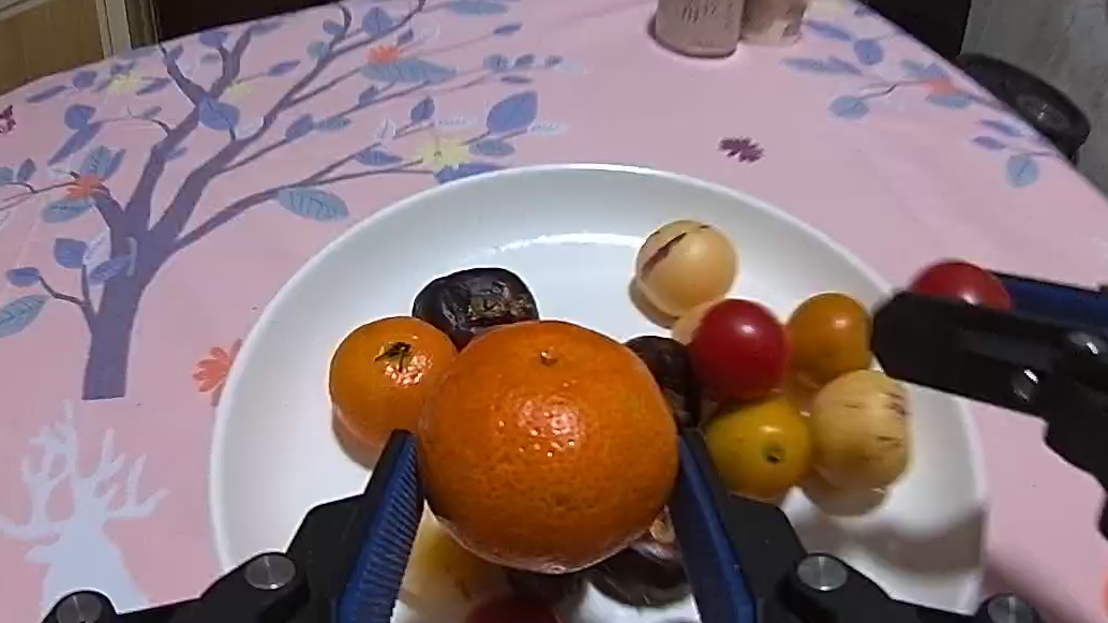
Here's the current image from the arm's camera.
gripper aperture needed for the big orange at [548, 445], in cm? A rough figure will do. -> The big orange at [548, 445]: about 4 cm.
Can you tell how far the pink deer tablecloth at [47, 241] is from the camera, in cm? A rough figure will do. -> Roughly 30 cm from the viewpoint.
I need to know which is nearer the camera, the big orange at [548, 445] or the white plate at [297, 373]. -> The big orange is closer.
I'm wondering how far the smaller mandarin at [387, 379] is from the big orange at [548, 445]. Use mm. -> Close to 110 mm.
